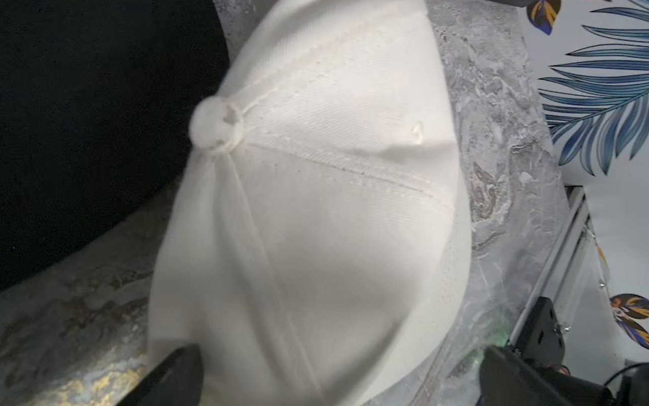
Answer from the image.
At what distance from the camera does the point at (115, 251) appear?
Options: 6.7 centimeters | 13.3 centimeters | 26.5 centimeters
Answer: 13.3 centimeters
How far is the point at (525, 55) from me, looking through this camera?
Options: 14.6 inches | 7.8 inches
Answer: 14.6 inches
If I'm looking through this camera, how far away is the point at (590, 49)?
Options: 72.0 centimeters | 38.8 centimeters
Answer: 38.8 centimeters
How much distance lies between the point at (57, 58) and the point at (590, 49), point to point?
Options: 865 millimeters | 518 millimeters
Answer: 518 millimeters
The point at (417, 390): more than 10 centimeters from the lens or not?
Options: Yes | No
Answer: Yes
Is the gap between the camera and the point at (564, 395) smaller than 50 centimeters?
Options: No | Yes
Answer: Yes
